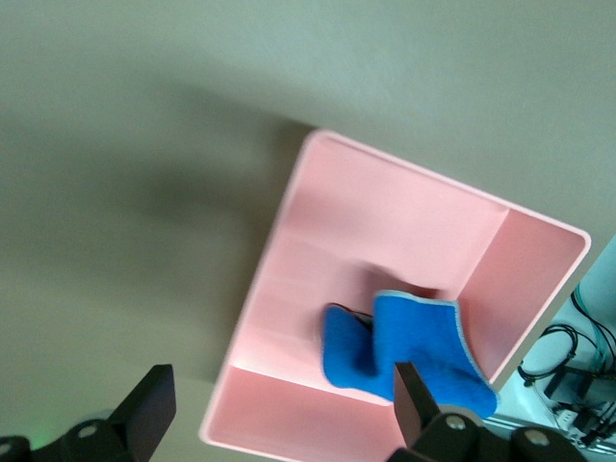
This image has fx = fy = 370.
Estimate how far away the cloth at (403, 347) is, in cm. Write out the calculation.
Real span ≈ 14.4 cm
Endpoints: (323, 333), (472, 360)
Span in pixels = √((472 − 323)² + (360 − 333)²) = 151 px
Depth = focal length × real span ÷ span in pixels = 370 × 14.4 ÷ 151 = 35.3 cm
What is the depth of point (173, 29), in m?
0.311
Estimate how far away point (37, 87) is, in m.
0.327
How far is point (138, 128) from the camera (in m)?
0.342
